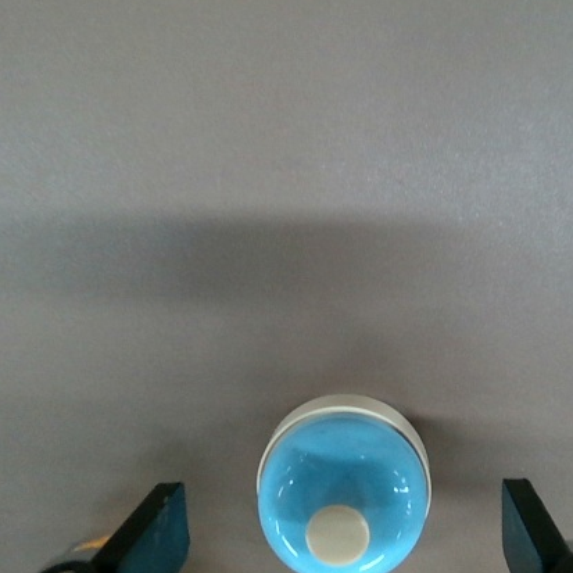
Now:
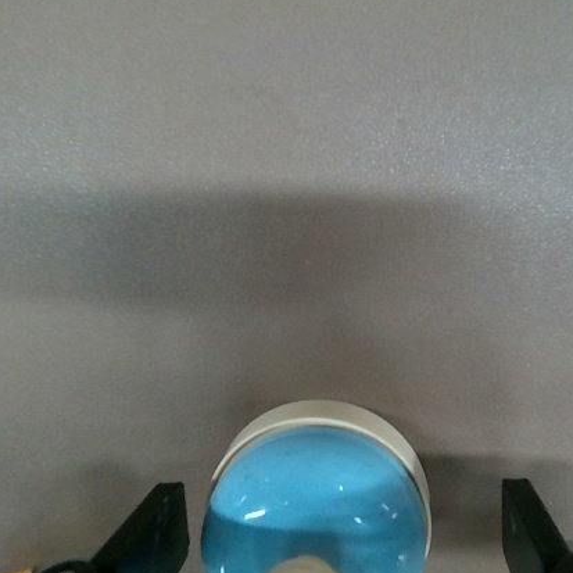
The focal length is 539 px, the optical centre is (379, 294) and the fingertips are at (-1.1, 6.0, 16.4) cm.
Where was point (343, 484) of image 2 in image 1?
[364, 455]
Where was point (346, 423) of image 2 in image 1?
[365, 410]
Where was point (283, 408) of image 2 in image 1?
[314, 399]
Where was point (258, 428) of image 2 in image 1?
[295, 415]
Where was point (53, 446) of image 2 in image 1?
[112, 420]
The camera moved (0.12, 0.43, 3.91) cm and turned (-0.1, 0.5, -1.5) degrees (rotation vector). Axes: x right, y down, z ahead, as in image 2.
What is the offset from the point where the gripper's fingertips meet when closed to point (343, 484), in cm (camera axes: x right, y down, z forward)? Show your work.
Match in image 1: (364, 455)
Lens distortion: small
Corrected for the turn = (364, 455) rotated by (0.1, -0.5, 1.5) degrees = (355, 454)
Disparity in y = 454 - 484 = -30 px
Pixels from centre = 454 - 294 = 160 px
Depth = (focal length × move down - pixels from centre × move ahead) / disparity = (539 × 0.43 - 160 × 3.91) / (-30) = (231.77 - 625.6) / (-30) = -393.83 / (-30) = 13.1 cm
Right of the camera = (x - centre x) × depth / focal length = (343 - 379) × 13.1 / 539 = -0.9 cm
Down from the camera = (y - centre y) × depth / focal length = (484 - 294) × 13.1 / 539 = 4.6 cm
From the fingertips = (right, down, depth) - fingertips = (-0.9, 4.6, 13.1) - (-1.1, 6.0, 16.4) = (0.2, -1.4, -3.3) cm
Is that point where the fingertips would close? maybe
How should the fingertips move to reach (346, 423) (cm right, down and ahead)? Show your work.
Match in image 1: (365, 410)
Lens distortion: small, but there's too little parallax to triangulate reliably
Estimated depth ≈ 14.4 cm
Right of the camera = (x - centre x) × depth / focal length = (346 - 379) × 14.4 / 539 = -0.9 cm
Down from the camera = (y - centre y) × depth / focal length = (423 - 294) × 14.4 / 539 = 3.4 cm
From the fingertips = (right, down, depth) - fingertips = (-0.9, 3.4, 14.4) - (-1.1, 6.0, 16.4) = (0.2, -2.6, -2.0) cm
Is that point where the fingertips would close? no
